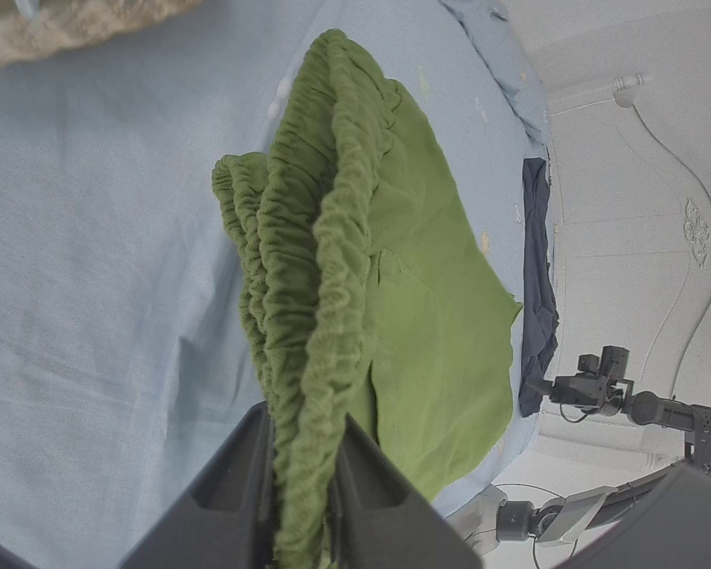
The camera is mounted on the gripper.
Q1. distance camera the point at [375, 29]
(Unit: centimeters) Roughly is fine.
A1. 22 cm

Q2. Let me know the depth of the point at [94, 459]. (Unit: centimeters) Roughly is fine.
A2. 8 cm

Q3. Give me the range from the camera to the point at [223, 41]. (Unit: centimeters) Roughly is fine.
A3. 12 cm

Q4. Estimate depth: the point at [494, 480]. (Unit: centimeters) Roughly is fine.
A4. 56 cm

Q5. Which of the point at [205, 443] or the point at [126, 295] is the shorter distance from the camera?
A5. The point at [126, 295]

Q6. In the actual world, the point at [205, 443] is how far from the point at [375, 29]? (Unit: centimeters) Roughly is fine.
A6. 38 cm

